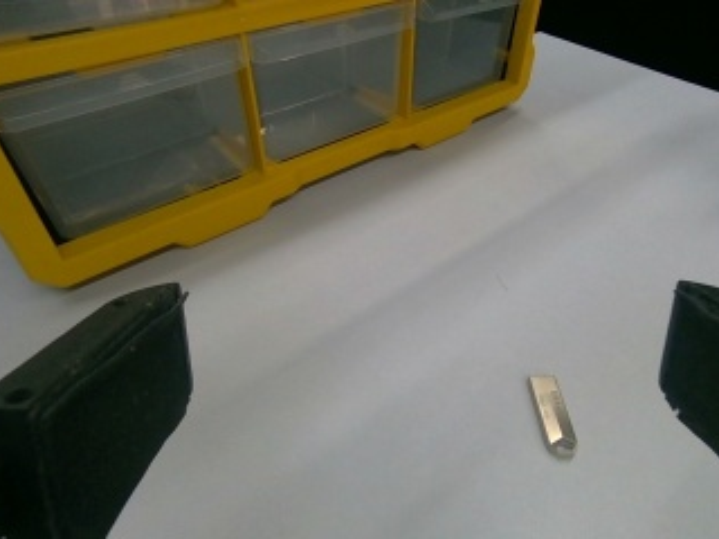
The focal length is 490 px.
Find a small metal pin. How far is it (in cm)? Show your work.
Location: (542, 385)
Opposite edges: (539, 376), (566, 457)
Span in pixels = √((566 − 539)² + (457 − 376)²) = 85 px
Real span ≈ 3.7 cm
Distance from the camera = focal length × real span ÷ span in pixels = 490 × 3.7 ÷ 85 = 21.3 cm
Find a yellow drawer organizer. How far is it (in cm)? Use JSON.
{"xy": [113, 135], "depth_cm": 23.9}
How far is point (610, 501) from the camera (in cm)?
18.7
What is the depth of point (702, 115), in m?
0.436
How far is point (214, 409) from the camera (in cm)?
21.2
